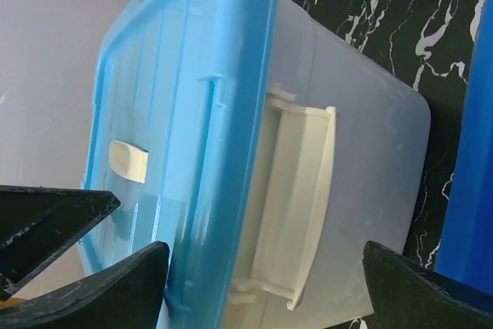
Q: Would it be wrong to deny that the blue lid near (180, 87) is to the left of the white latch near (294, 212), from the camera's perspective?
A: yes
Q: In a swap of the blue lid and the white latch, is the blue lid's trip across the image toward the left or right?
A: right
